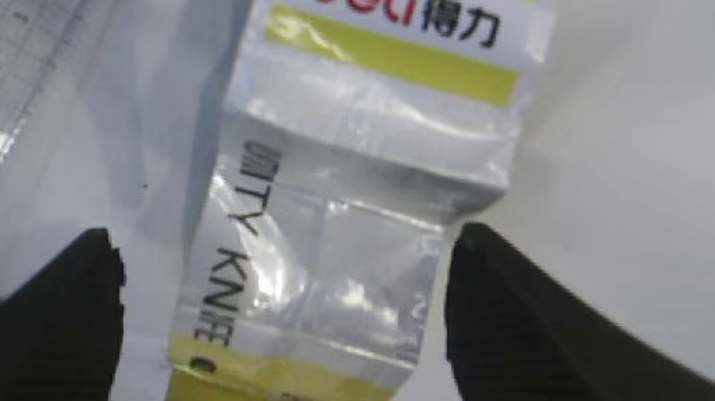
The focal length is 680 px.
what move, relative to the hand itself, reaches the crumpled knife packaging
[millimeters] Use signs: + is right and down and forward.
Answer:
(13, -30, -19)
